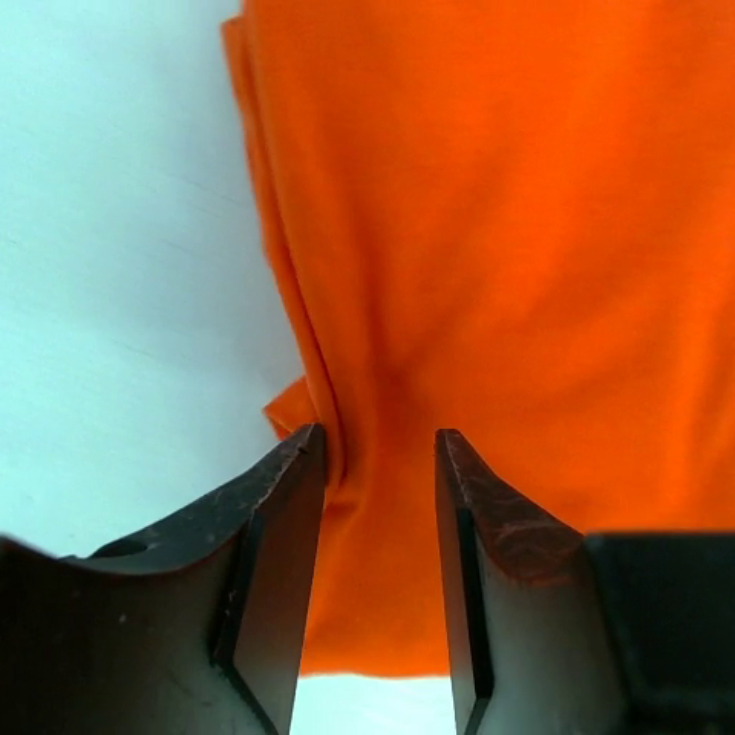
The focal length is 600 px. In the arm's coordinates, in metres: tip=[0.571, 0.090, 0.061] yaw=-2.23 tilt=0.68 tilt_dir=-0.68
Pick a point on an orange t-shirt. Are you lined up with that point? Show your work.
Orange t-shirt: pixel (579, 259)
Where the gripper would land if lowered vertically: (380, 418)
Gap right in the image ≈ 0.053 m
Gap up in the image ≈ 0.044 m
Image right, in the arm's axes = (cos(yaw), sin(yaw)) = (cos(-2.23), sin(-2.23)) = (-0.612, -0.790)
Image up, in the arm's axes = (-sin(yaw), cos(yaw)) = (0.790, -0.612)
Move = gap right × image right + gap up × image up = 0.053 × (-0.612, -0.790) + 0.044 × (0.790, -0.612) = (0.002, -0.069) m
Goal = tip + move = (0.571, 0.090) + (0.002, -0.069) = (0.573, 0.021) m
Distance to move = √(0.002² + (-0.069)²) = 0.069 m
Lined up (within 0.02 m)? 0.069 ≥ 0.02, so no
